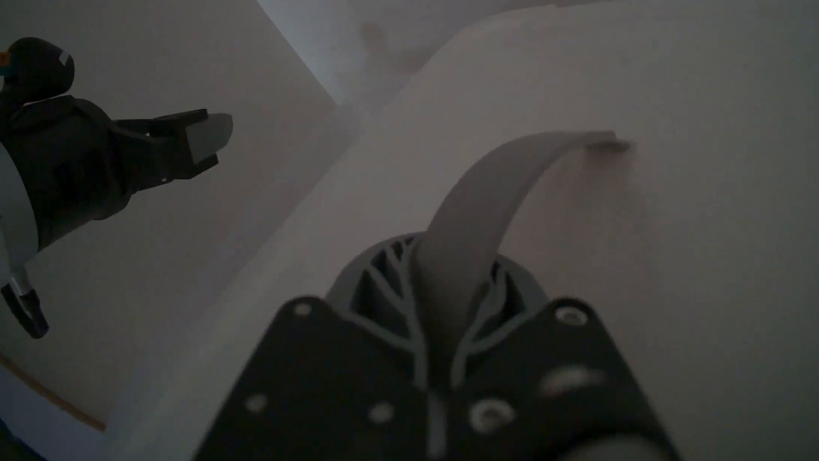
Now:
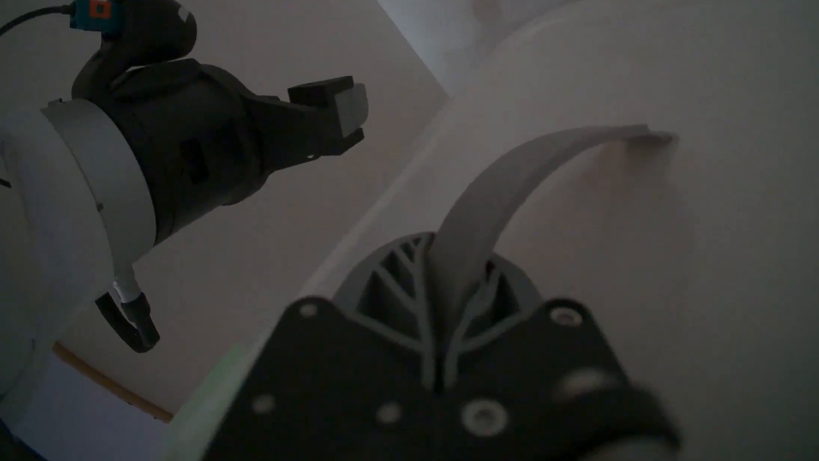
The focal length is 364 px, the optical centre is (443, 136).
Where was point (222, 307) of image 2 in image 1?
[104, 309]
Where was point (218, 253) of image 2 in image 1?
[99, 259]
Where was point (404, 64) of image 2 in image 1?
[295, 81]
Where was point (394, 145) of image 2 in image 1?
[279, 160]
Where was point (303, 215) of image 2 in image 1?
[181, 226]
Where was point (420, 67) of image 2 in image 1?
[312, 85]
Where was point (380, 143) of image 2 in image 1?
[264, 157]
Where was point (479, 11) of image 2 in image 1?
[365, 36]
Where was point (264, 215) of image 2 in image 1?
[142, 224]
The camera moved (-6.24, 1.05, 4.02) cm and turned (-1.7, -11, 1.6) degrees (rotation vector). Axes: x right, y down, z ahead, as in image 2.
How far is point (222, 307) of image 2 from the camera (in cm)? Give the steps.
Match in image 1: (104, 309)
Lens distortion: too large to triangulate
Estimated depth ≈ 31.7 cm
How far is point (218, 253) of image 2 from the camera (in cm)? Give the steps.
Match in image 1: (99, 259)
Lens distortion: too large to triangulate
Estimated depth ≈ 32.2 cm
